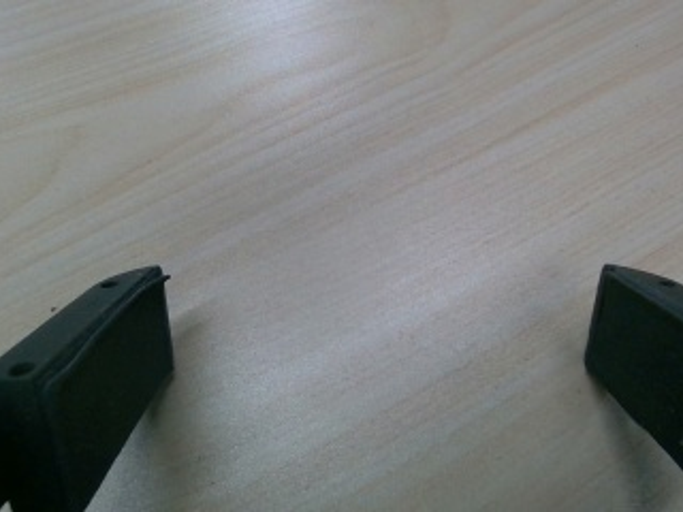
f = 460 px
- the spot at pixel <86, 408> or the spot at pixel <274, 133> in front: The spot at pixel <86, 408>.
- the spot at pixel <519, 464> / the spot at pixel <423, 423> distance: 2 cm.
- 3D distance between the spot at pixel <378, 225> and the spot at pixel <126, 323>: 7 cm.
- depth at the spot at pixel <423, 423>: 10 cm.
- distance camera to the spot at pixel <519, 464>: 10 cm.
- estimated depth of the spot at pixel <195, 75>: 14 cm.
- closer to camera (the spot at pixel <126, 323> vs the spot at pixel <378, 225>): The spot at pixel <126, 323>.
